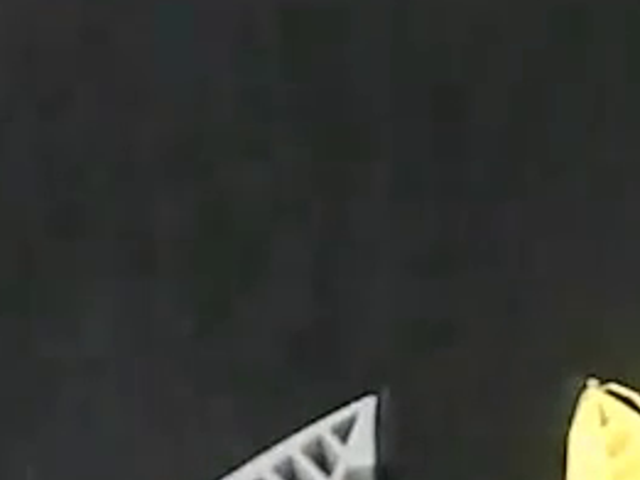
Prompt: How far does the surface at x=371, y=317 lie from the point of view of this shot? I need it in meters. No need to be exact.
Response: 0.19 m.

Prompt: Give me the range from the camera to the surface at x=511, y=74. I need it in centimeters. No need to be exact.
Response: 21 cm.

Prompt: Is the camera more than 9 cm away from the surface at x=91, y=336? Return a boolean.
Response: True

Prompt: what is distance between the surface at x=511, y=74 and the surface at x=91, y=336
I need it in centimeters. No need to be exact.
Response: 9 cm.

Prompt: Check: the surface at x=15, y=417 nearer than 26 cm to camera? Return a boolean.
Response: True

